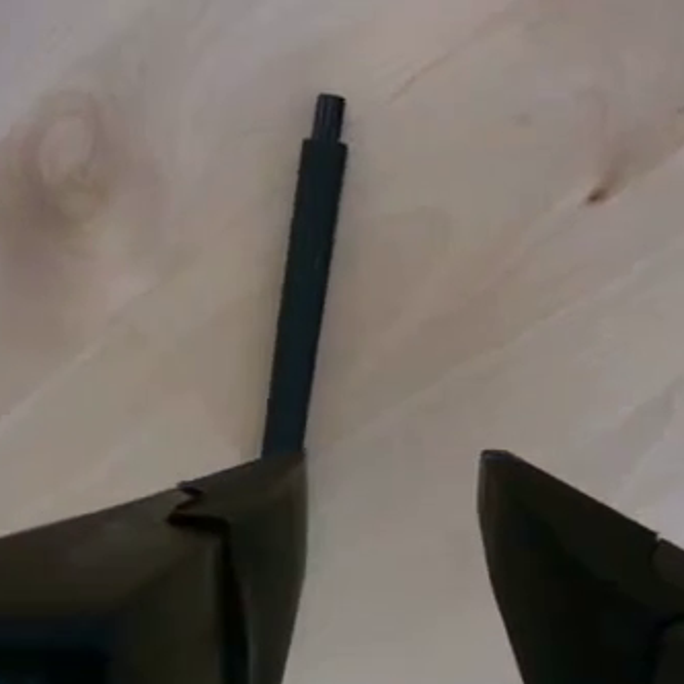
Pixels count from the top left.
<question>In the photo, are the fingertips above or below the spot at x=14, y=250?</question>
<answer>below</answer>
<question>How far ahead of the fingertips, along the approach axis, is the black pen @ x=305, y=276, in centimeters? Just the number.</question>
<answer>5.0</answer>
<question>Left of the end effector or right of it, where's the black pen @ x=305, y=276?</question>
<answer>left</answer>
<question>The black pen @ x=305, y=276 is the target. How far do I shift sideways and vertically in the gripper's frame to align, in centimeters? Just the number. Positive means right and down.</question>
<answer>[-1.2, -2.3]</answer>
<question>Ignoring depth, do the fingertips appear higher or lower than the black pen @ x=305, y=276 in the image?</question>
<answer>lower</answer>
